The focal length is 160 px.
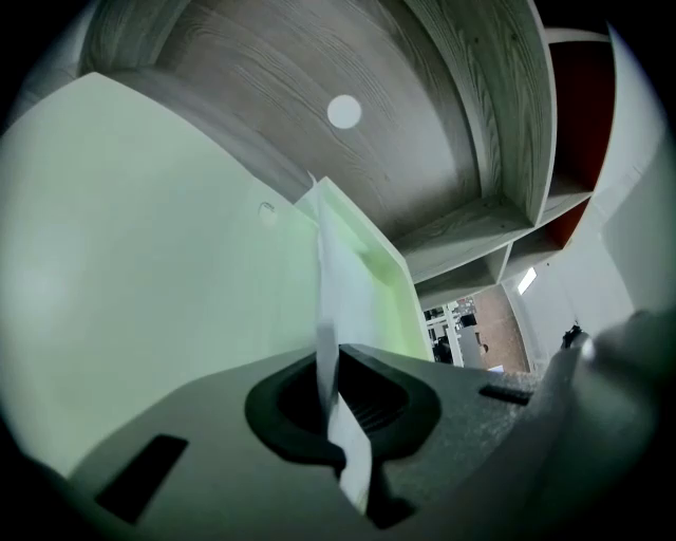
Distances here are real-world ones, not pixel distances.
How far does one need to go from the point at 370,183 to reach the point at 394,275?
17.9 centimetres

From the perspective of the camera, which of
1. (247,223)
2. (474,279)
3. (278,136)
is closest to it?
(247,223)

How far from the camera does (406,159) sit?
0.232 meters

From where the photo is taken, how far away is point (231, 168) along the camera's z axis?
127 millimetres

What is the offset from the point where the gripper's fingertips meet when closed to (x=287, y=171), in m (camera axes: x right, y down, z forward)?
(-0.085, -0.205, 0.109)

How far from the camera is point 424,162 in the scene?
0.233m

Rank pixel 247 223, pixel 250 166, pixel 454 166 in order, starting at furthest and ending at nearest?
pixel 454 166
pixel 250 166
pixel 247 223

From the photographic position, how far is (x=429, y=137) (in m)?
0.195

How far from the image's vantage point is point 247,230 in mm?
126

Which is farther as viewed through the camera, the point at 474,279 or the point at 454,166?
the point at 474,279

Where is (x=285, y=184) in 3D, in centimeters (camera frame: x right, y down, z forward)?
(-7.3, -12.1, 20.5)

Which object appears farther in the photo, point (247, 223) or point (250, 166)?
point (250, 166)

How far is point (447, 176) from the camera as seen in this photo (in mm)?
250

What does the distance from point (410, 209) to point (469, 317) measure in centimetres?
417.4

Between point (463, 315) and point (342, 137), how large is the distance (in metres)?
2.769

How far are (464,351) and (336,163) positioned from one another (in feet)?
8.355

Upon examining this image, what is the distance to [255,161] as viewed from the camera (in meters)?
0.176

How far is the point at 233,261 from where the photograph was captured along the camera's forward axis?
11.0cm

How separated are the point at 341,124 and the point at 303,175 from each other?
10.4 centimetres

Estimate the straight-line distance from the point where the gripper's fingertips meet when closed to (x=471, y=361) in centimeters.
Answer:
252.8

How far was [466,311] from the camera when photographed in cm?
200.4

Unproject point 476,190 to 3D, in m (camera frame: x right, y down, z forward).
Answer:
(0.305, -0.172, 0.261)

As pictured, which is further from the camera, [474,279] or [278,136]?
[474,279]

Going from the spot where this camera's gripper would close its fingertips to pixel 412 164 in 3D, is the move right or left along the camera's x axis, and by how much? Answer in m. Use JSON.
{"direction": "right", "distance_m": 0.126}

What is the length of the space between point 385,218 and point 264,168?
26.5 cm

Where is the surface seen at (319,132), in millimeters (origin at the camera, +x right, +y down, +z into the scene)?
(-27, -209, 199)

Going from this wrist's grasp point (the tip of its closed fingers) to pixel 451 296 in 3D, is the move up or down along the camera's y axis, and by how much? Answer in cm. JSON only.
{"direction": "down", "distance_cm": 3.8}
